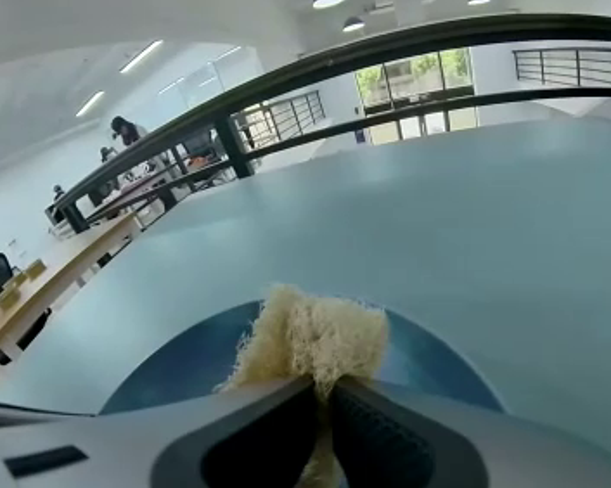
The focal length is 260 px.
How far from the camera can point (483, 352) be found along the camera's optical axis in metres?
0.12

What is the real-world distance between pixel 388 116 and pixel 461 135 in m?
0.34

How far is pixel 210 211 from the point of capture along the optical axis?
0.57 metres

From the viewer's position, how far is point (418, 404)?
6.8 centimetres

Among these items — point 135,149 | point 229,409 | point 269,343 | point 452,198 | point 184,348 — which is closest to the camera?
point 229,409

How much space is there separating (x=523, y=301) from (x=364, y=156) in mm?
476

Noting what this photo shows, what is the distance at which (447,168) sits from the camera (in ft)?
1.17

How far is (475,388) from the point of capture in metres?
0.10

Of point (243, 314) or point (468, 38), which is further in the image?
point (468, 38)

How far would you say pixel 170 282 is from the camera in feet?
1.11

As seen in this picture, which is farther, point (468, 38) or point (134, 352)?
point (468, 38)

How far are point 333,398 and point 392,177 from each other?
369mm

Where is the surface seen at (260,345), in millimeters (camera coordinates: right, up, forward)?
(-21, -45, 111)

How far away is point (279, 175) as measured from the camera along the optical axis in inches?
25.58

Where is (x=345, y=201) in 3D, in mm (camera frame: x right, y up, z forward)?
(59, 63, 375)

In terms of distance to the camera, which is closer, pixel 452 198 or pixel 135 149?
pixel 452 198

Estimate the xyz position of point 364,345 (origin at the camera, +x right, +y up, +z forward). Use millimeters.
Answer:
(25, -43, 103)

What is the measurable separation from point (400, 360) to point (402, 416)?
7.7cm

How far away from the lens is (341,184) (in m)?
0.44

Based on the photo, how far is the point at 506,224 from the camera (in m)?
0.21

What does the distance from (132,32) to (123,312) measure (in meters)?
3.56

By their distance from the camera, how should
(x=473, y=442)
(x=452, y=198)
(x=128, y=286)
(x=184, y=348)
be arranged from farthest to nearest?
(x=128, y=286), (x=452, y=198), (x=184, y=348), (x=473, y=442)

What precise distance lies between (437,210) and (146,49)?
593.6cm
